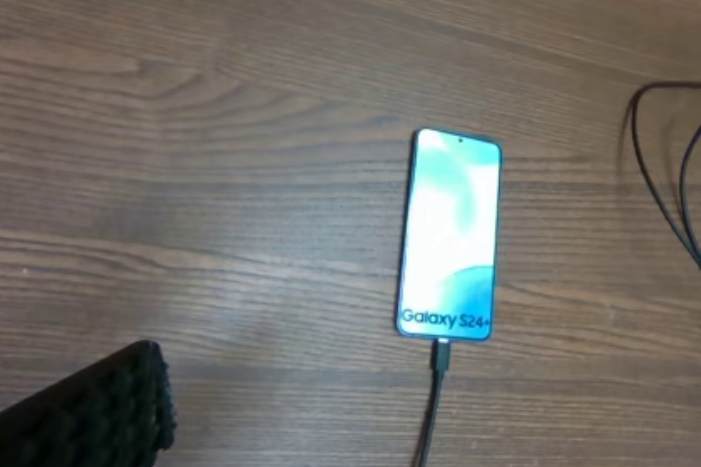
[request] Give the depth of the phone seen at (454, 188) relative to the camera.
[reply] Around 42.7 centimetres.
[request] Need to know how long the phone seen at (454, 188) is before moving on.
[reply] 15.6 centimetres.
